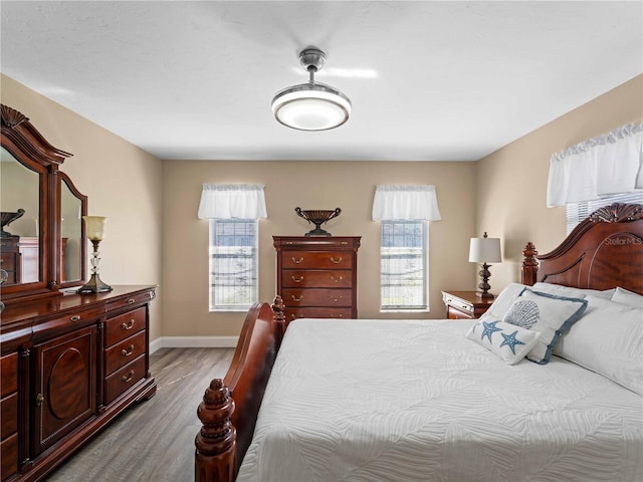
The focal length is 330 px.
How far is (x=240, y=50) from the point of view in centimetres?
189

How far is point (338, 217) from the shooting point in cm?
438

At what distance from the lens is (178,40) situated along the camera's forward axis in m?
1.80

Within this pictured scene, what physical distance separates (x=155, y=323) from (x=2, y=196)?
8.30 ft

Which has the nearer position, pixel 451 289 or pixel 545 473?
pixel 545 473

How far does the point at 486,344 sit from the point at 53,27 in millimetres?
2928

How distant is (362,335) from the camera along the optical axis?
229 centimetres

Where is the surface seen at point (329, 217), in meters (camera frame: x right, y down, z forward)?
(0.09, -0.29, 4.10)

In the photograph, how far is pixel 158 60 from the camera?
199cm

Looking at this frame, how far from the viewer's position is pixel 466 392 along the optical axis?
1392 millimetres

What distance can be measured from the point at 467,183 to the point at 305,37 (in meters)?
3.34

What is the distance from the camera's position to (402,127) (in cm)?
313

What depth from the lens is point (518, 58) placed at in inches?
76.9

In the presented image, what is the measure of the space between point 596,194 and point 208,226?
402 cm

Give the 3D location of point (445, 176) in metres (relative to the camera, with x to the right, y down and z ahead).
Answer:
(1.65, -0.86, 4.40)

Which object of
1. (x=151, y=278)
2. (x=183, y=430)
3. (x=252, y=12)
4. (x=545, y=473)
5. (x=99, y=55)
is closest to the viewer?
(x=545, y=473)

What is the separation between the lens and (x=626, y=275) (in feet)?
6.58

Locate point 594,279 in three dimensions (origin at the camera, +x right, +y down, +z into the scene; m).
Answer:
(1.83, 0.26, 2.22)

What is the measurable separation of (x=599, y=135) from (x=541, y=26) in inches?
48.9

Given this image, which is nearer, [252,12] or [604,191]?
[252,12]

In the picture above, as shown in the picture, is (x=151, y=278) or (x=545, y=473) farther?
(x=151, y=278)

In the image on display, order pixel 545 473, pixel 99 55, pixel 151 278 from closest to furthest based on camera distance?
pixel 545 473
pixel 99 55
pixel 151 278

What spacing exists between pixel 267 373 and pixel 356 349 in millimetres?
553
